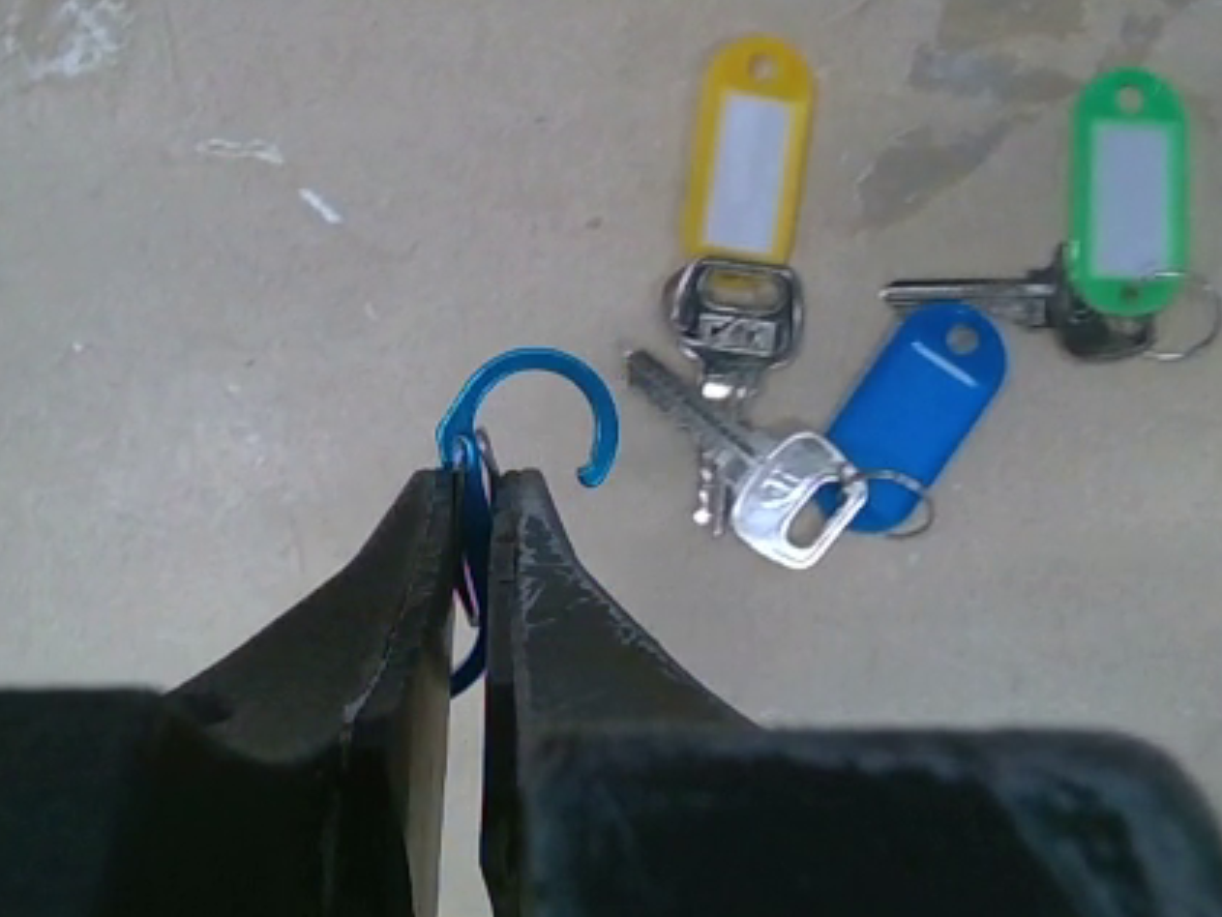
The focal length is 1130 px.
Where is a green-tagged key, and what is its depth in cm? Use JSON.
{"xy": [1124, 253], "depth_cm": 21.9}
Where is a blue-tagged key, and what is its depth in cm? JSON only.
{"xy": [930, 384], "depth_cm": 21.7}
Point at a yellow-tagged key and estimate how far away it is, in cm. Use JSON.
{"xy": [756, 88], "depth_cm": 22.0}
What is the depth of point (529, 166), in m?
0.221
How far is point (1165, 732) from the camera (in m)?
0.218
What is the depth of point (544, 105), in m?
0.222
